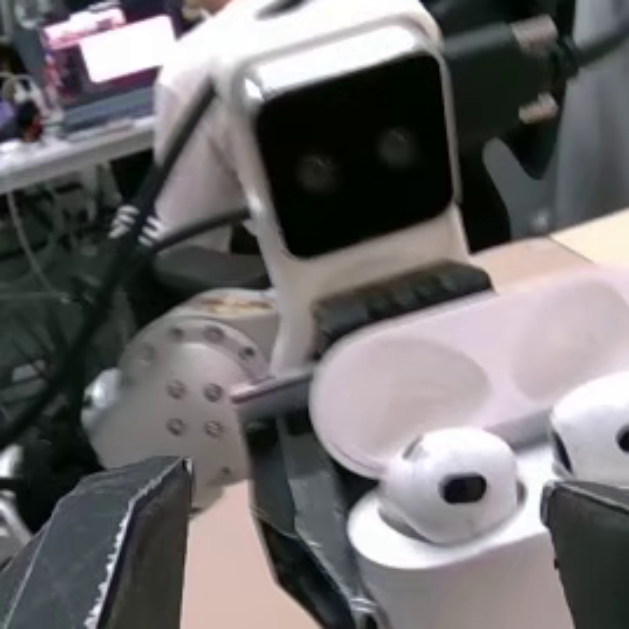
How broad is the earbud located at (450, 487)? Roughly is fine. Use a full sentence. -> The real width of the earbud located at (450, 487) is roughly 20 millimetres.
